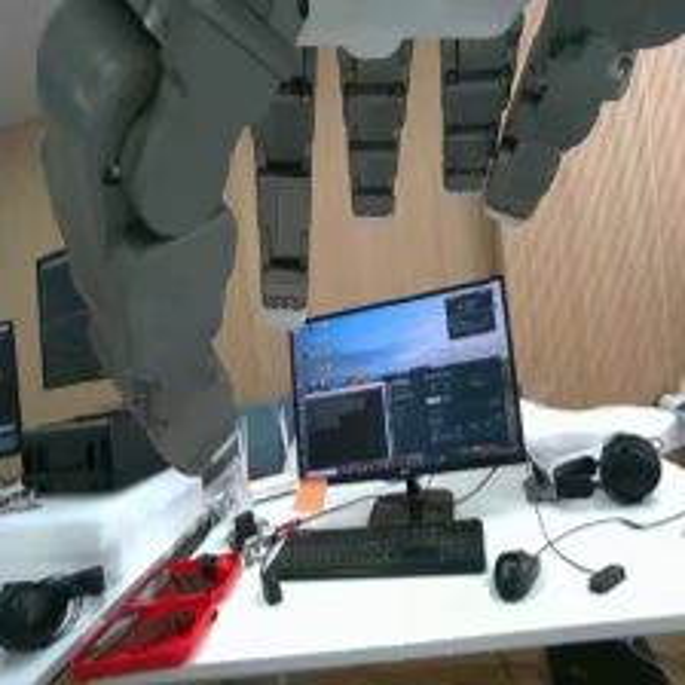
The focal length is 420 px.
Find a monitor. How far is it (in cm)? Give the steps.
Position in the image: (408, 389)
Edge pixels: (298, 408), (516, 377)
Span in the image = sqrt((516 - 298)^2 + (408 - 377)^2) = 220 px
Real span ≈ 53.7 cm
Distance = focal length * real span / span in the image = 420 * 53.7 / 220 = 102.5 cm
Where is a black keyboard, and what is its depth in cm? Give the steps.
Position in the image: (454, 548)
Edge pixels: (279, 556), (480, 546)
Span in the image = sqrt((480 - 279)^2 + (556 - 546)^2) = 201 px
Real span ≈ 42.8 cm
Distance = focal length * real span / span in the image = 420 * 42.8 / 201 = 89.4 cm
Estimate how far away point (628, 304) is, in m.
2.351
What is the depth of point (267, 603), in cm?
79.0
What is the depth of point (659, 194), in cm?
233.5
